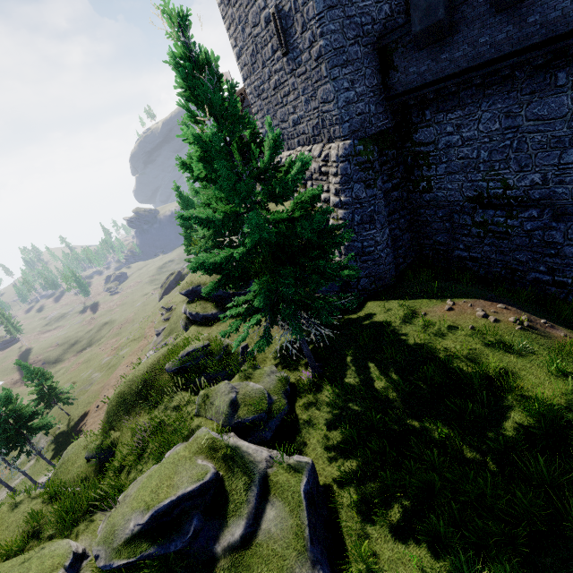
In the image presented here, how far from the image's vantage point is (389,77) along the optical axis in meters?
14.2

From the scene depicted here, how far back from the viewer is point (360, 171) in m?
14.4

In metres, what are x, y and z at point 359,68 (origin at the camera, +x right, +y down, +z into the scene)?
(3.52, -10.52, 13.82)

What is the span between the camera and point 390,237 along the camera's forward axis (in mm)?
16469

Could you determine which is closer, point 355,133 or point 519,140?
point 519,140

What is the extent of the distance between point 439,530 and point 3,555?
13250mm

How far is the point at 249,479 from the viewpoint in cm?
802

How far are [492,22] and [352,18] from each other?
19.0ft

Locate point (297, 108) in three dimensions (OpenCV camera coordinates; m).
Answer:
(0.65, -10.35, 16.69)

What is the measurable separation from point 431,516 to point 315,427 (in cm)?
437

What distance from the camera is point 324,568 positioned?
265 inches

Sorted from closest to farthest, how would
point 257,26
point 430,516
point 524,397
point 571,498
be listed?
1. point 571,498
2. point 430,516
3. point 524,397
4. point 257,26

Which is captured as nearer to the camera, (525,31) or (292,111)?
(525,31)

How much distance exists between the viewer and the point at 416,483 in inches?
295

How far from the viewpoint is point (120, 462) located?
12.5 m

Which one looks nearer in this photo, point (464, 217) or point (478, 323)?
point (478, 323)

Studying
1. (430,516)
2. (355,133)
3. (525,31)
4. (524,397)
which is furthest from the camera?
(355,133)

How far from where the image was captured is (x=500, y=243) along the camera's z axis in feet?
45.2

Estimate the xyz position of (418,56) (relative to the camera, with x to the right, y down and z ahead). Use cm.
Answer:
(589, -1024, 1277)

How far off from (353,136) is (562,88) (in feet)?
25.8

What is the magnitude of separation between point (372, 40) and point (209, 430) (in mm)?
18441

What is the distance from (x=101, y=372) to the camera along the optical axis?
5228 centimetres

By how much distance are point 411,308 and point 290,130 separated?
43.6ft
